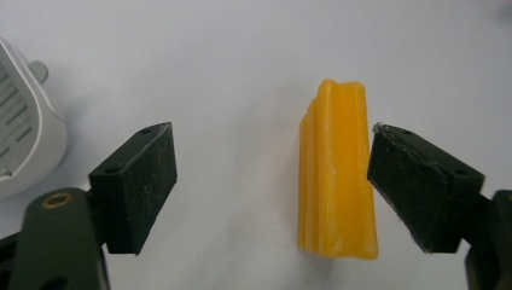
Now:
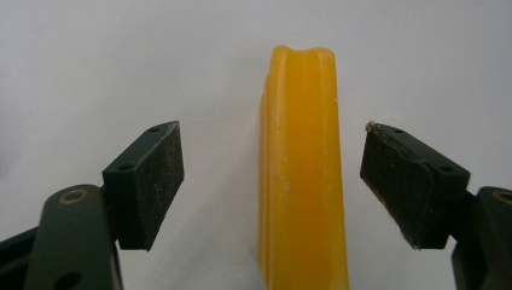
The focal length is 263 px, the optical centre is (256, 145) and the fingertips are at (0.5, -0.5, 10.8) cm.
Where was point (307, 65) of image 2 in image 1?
[345, 92]
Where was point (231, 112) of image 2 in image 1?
[277, 128]
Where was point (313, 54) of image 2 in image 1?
[349, 86]
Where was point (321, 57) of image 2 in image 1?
[355, 87]
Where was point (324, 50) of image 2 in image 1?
[357, 83]
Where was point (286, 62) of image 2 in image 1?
[331, 90]
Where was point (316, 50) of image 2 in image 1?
[352, 83]
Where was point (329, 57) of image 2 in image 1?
[361, 88]
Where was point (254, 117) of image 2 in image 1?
[295, 133]
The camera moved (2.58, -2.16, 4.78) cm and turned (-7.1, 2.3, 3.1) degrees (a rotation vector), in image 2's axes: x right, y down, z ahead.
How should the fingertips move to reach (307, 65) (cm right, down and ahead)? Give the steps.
Match in image 1: (345, 92)
Lens distortion: small, but the parallax is too slight for a reliable depth
Estimated depth ≈ 11.7 cm
Right of the camera = (x - centre x) · depth / focal length = (307 - 256) · 11.7 / 263 = 2.3 cm
Down from the camera = (y - centre y) · depth / focal length = (65 - 145) · 11.7 / 263 = -3.6 cm
Offset = (right, down, depth) - fingertips = (2.3, -3.6, 11.7) - (0.5, -0.5, 10.8) = (1.8, -3.1, 0.9) cm
Between the fingers? no
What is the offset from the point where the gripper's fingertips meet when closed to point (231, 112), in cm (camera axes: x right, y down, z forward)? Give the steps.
Match in image 1: (277, 128)
Lens distortion: small
Without the rotation = (277, 128) rotated by (7.1, -2.3, -3.1) degrees = (265, 94)
Shift in x = 265 - 231 = 34 px
Pixels from centre = 265 - 256 = 9 px
Depth = (focal length · move right - pixels from centre · move ahead) / shift = (263 · 2.58 - 9 · 4.78) / 34 = (678.54 - 43.02) / 34 = 635.52 / 34 = 18.7 cm
Right of the camera = (x - centre x) · depth / focal length = (231 - 256) · 18.7 / 263 = -1.8 cm
Down from the camera = (y - centre y) · depth / focal length = (112 - 145) · 18.7 / 263 = -2.3 cm
Offset = (right, down, depth) - fingertips = (-1.8, -2.3, 18.7) - (0.5, -0.5, 10.8) = (-2.3, -1.8, 7.9) cm
Between the fingers? no
